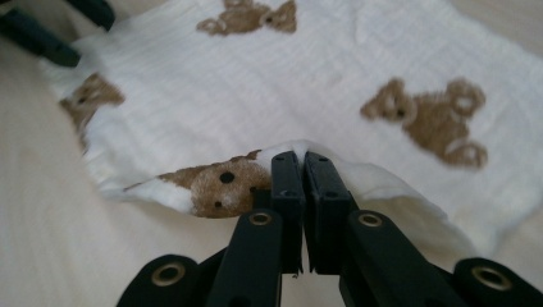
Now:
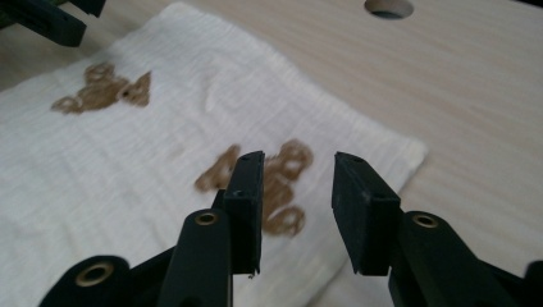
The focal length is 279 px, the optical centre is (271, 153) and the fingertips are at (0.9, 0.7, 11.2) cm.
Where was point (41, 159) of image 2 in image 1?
[199, 74]
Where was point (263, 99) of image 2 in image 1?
[419, 35]
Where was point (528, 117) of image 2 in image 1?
out of view
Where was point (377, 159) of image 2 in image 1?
out of view
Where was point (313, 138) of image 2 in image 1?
[483, 78]
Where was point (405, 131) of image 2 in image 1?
out of view
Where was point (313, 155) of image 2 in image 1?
[485, 95]
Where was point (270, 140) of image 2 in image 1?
[435, 76]
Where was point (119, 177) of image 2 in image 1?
[281, 97]
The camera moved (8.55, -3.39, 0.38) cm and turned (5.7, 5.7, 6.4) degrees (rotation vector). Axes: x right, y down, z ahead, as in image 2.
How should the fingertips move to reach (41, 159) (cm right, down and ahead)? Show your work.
Match in image 1: (199, 74)
Lens distortion: small
Corrected for the turn = (199, 74) rotated by (-5.7, -5.7, -6.4) degrees = (163, 111)
Parallax in x = 163 − 41 = 122 px
Pixels from centre = 163 − 271 = -108 px
Depth = (focal length × move right − pixels from centre × move ahead) / parallax = (279 × 8.55 − (-108) × 0.38) / 122 = (2385.45 − (-41.04)) / 122 = 2426.49 / 122 = 19.9 cm
Right of the camera = (x − centre x) × depth / focal length = (41 − 271) × 19.9 / 279 = -16.4 cm
Down from the camera = (y − centre y) × depth / focal length = (159 − 153) × 19.9 / 279 = 0.4 cm
Offset = (right, down, depth) − fingertips = (-16.4, 0.4, 19.9) − (0.9, 0.7, 11.2) = (-17.3, -0.3, 8.7) cm
If I closed now, would that point be between the fingertips? no
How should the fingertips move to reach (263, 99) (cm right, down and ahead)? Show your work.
Match in image 1: (419, 35)
Lens distortion: small
Corrected for the turn = (419, 35) rotated by (-5.7, -5.7, -6.4) degrees = (369, 58)
Parallax in x = 369 − 263 = 106 px
Pixels from centre = 369 − 271 = 98 px
Depth = (focal length × move right − pixels from centre × move ahead) / parallax = (279 × 8.55 − 98 × 0.38) / 106 = (2385.45 − 37.24) / 106 = 2348.21 / 106 = 22.2 cm
Right of the camera = (x − centre x) × depth / focal length = (263 − 271) × 22.2 / 279 = -0.6 cm
Down from the camera = (y − centre y) × depth / focal length = (99 − 153) × 22.2 / 279 = -4.3 cm
Offset = (right, down, depth) − fingertips = (-0.6, -4.3, 22.2) − (0.9, 0.7, 11.2) = (-1.5, -5.0, 11.0) cm
If I closed now, would that point be between the fingertips? no
